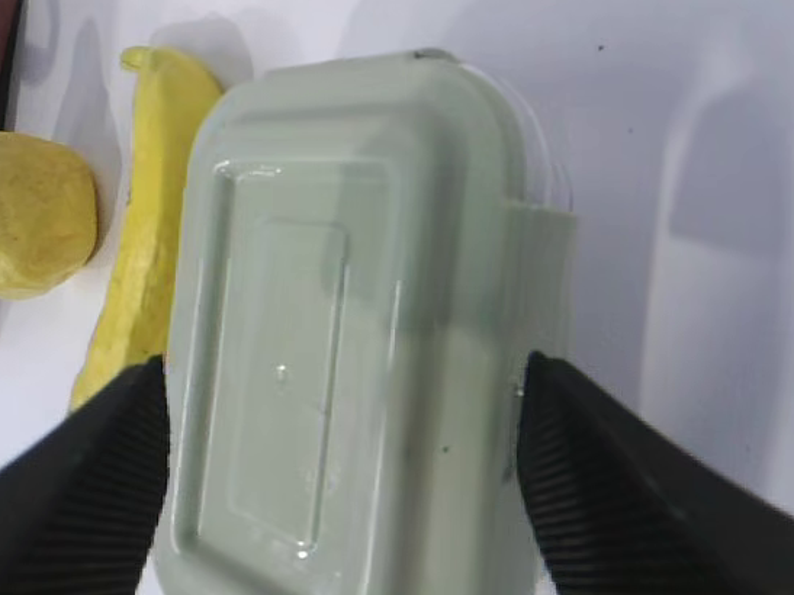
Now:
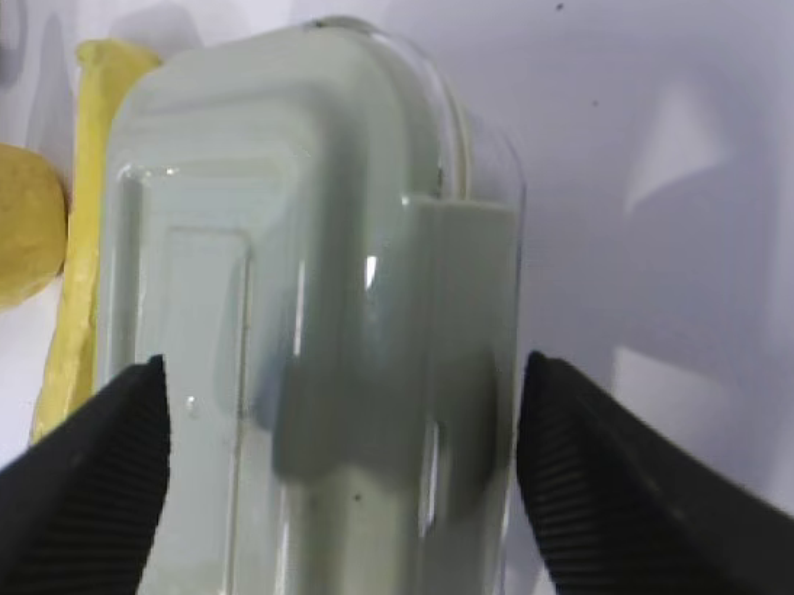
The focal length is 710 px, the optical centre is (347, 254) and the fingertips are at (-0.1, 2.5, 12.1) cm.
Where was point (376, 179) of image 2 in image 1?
[475, 186]
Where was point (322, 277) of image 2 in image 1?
[423, 266]
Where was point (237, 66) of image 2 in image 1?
[340, 84]
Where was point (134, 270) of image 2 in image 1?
[222, 255]
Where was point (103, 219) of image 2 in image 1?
[172, 211]
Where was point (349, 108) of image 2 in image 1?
[451, 126]
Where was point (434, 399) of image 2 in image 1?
[514, 369]
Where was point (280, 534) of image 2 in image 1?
[373, 479]
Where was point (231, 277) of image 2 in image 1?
[327, 263]
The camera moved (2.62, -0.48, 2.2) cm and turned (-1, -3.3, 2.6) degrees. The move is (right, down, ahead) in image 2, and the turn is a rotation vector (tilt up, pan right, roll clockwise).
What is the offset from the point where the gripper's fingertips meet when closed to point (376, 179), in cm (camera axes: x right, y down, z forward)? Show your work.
Match in image 1: (475, 186)
Lens distortion: small
With the camera's turn undone = (475, 186) rotated by (1, 3.3, -2.6) degrees = (514, 166)
Disparity in x = 514 − 376 = 138 px
Pixels from centre = 514 − 347 = 167 px
Depth = (focal length × move right − pixels from centre × move ahead) / disparity = (710 × 2.62 − 167 × 2.2) / 138 = (1860.2 − 367.4) / 138 = 1492.8 / 138 = 10.8 cm
Right of the camera = (x − centre x) × depth / focal length = (376 − 347) × 10.8 / 710 = 0.4 cm
Down from the camera = (y − centre y) × depth / focal length = (179 − 254) × 10.8 / 710 = -1.1 cm
From the fingertips = (right, down, depth) − fingertips = (0.4, -1.1, 10.8) − (-0.1, 2.5, 12.1) = (0.5, -3.6, -1.3) cm
Between the fingers? no
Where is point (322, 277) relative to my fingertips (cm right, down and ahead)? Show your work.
Match in image 1: (423, 266)
Lens distortion: small
With the camera's turn undone = (423, 266) rotated by (1, 3.3, -2.6) degrees = (465, 249)
Disparity in x = 465 − 322 = 143 px
Pixels from centre = 465 − 347 = 118 px
Depth = (focal length × move right − pixels from centre × move ahead) / disparity = (710 × 2.62 − 118 × 2.2) / 143 = (1860.2 − 259.6) / 143 = 1600.6 / 143 = 11.2 cm
Right of the camera = (x − centre x) × depth / focal length = (322 − 347) × 11.2 / 710 = -0.4 cm
Down from the camera = (y − centre y) × depth / focal length = (277 − 254) × 11.2 / 710 = 0.4 cm
From the fingertips = (right, down, depth) − fingertips = (-0.4, 0.4, 11.2) − (-0.1, 2.5, 12.1) = (-0.3, -2.1, -0.9) cm
Between the fingers? no
